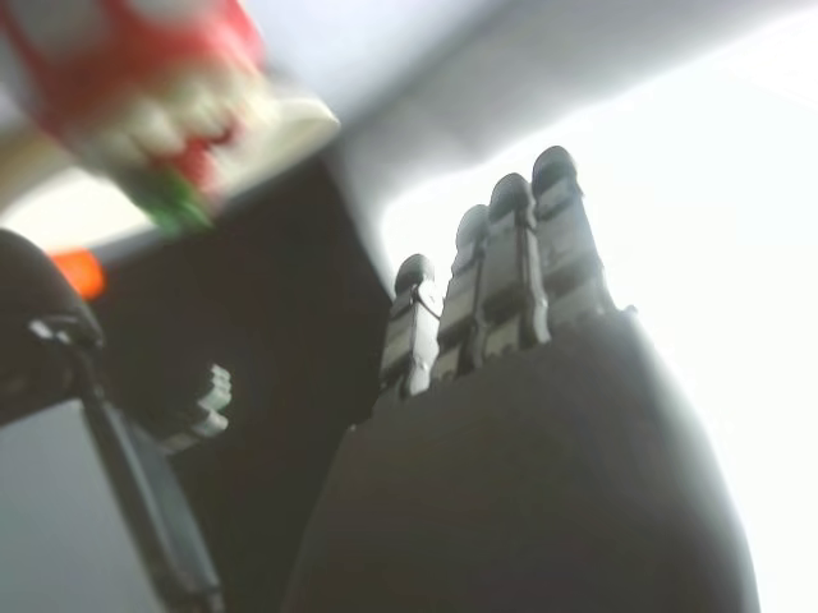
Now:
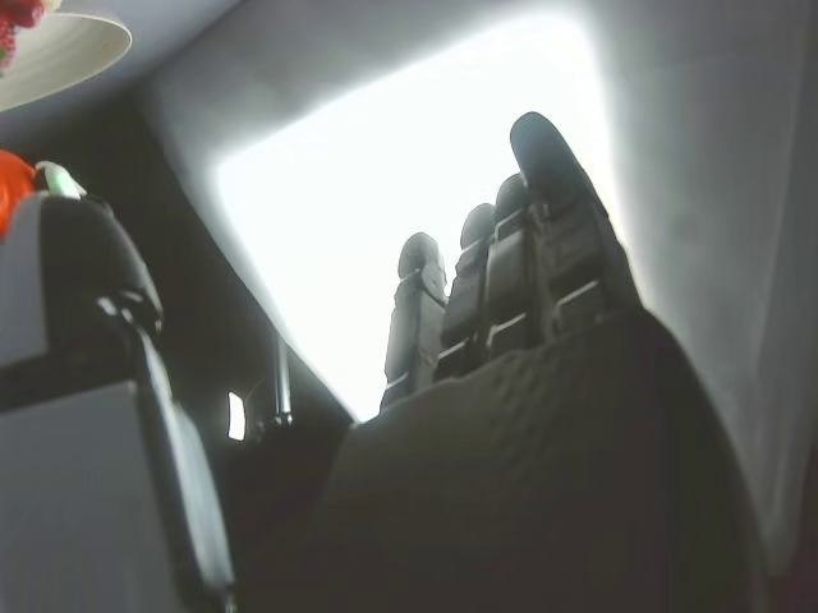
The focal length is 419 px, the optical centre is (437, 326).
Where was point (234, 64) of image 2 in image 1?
[415, 115]
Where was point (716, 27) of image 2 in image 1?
out of view
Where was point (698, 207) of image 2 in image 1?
out of view
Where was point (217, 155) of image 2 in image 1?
[389, 202]
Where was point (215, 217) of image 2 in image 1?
[388, 264]
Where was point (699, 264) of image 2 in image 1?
out of view
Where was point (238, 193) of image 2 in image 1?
[411, 242]
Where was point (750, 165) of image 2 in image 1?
out of view
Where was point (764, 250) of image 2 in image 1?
out of view
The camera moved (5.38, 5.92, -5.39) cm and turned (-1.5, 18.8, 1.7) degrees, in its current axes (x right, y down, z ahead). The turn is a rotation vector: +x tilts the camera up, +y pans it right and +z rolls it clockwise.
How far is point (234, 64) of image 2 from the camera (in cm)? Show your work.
In image 1: (415, 115)
Lens distortion: small
Without the rotation = (415, 115) rotated by (1.5, -18.8, -1.7) degrees = (261, 87)
Disparity in x = 261 − 234 = 27 px
Pixels from centre = 261 − 437 = -176 px
Depth = (focal length × move right − pixels from centre × move ahead) ÷ disparity = (419 × 5.38 − (-176) × (-5.39)) ÷ 27 = (2254.22 − 948.64) ÷ 27 = 1305.58 ÷ 27 = 48.4 cm
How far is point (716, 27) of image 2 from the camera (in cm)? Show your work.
In image 1: out of view, so can't triangulate
Estimated depth ≈ 28.7 cm
